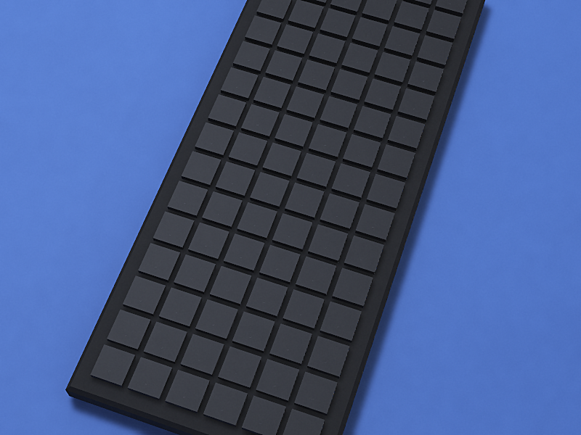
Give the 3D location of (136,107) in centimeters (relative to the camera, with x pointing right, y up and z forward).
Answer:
(-8.6, 6.1, 56.0)

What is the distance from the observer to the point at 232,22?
1.927 feet

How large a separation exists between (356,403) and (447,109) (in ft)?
0.557

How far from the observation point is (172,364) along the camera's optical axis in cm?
47.7

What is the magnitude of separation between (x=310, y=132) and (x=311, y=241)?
6.7 centimetres

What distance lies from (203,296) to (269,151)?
8.7cm

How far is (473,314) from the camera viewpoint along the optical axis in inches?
19.89

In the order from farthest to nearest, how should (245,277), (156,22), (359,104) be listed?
(156,22) → (359,104) → (245,277)

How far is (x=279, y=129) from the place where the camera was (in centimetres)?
53.4

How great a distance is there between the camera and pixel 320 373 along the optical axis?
0.476 metres

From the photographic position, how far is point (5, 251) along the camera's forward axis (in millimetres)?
519

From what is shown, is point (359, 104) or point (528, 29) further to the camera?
point (528, 29)

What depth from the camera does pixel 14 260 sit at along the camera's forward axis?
516mm

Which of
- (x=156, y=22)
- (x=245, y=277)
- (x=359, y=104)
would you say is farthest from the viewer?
(x=156, y=22)

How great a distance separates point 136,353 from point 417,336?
139 millimetres

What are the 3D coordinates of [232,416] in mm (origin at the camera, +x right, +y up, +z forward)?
(-27, -92, 463)

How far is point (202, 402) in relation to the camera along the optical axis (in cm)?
46.9

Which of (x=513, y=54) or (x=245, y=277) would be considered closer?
(x=245, y=277)

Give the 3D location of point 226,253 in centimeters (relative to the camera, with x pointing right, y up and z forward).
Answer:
(-3.2, -1.8, 50.4)

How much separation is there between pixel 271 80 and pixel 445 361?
0.178 m

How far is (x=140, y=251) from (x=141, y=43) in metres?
0.141

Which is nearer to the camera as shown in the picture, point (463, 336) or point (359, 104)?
point (463, 336)

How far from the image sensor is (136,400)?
46.9 centimetres
